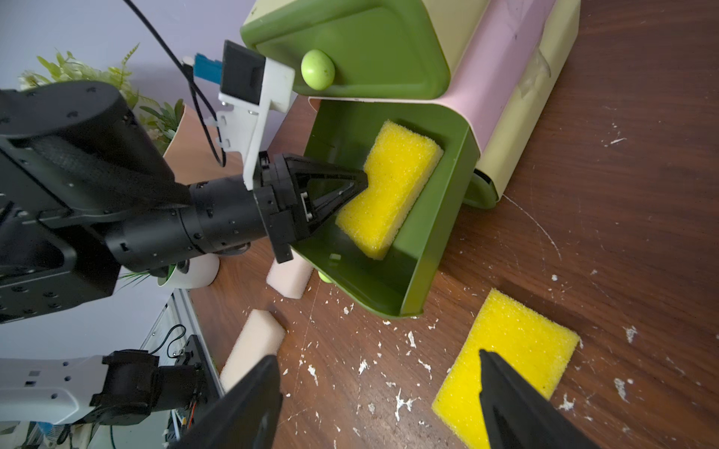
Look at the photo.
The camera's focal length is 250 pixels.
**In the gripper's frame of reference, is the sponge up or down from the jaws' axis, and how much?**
Up: 1.0 centimeters.

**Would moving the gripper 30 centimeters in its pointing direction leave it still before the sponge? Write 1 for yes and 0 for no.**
0

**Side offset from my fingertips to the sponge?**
Right: 2.1 centimeters.

